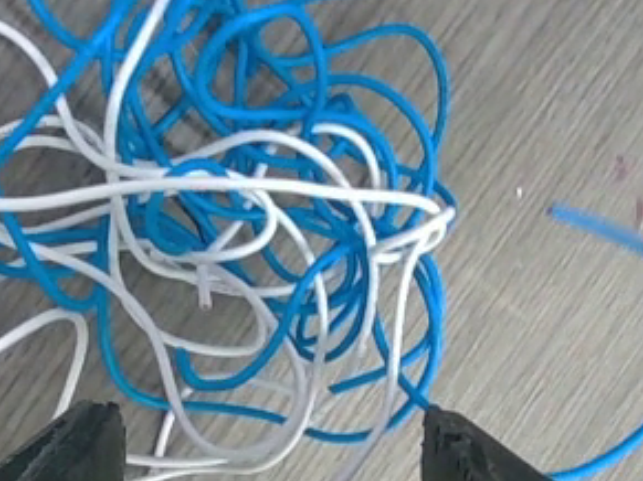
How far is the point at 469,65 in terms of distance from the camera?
201 millimetres

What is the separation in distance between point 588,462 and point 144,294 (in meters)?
0.14

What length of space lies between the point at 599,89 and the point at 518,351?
0.226 feet

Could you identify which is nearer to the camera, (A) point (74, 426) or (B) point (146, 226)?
(A) point (74, 426)

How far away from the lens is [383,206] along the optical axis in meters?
0.16

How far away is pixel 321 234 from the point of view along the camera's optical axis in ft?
0.57

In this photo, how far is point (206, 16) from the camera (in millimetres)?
160

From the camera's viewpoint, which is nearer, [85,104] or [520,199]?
[85,104]

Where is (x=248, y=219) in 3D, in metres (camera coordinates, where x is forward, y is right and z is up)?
(0.159, -0.013, 0.004)

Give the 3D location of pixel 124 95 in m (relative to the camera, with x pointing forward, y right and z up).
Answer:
(0.148, -0.033, 0.024)

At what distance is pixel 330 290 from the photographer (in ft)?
0.56

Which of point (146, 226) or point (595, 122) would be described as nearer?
point (146, 226)

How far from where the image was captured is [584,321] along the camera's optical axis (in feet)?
0.77

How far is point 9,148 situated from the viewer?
0.14 metres

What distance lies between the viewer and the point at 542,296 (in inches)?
8.89

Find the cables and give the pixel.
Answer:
(222,204)

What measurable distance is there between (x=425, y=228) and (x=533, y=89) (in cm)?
7.4

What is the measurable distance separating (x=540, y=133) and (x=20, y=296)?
5.00 inches
